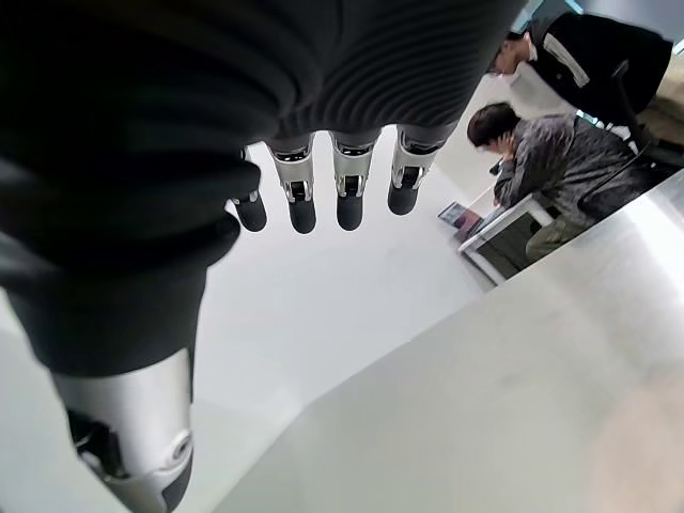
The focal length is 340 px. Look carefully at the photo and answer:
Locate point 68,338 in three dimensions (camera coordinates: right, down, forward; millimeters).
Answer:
(-47, 11, 62)

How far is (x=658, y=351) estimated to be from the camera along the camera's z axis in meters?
0.160

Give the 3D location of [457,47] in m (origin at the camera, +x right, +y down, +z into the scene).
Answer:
(0.027, -0.047, 0.069)

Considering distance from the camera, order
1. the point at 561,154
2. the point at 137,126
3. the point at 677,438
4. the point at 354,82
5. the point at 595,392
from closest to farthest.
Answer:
the point at 137,126
the point at 354,82
the point at 677,438
the point at 595,392
the point at 561,154

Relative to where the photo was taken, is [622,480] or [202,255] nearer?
[202,255]

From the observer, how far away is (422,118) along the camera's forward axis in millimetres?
87

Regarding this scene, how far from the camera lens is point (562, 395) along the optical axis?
181mm

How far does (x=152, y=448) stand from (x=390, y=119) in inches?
3.70

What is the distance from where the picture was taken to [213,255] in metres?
0.072

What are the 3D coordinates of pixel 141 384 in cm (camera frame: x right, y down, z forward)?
(-3.9, 2.3, 7.1)

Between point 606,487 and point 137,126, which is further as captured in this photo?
point 606,487

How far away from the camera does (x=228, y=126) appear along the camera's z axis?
60 millimetres

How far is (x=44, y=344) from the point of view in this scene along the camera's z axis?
0.204 ft

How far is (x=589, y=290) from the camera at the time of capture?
255 mm

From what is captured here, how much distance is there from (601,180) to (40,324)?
1772 mm

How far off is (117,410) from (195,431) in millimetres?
792

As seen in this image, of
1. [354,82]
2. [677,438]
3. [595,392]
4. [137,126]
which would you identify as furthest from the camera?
[595,392]

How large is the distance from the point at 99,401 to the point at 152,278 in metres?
0.029

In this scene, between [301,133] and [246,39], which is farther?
[301,133]

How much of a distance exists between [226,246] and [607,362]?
207 mm

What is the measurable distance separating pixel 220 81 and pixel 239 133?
0.010 meters

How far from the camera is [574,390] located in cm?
17.9

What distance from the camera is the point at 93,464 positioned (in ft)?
0.227
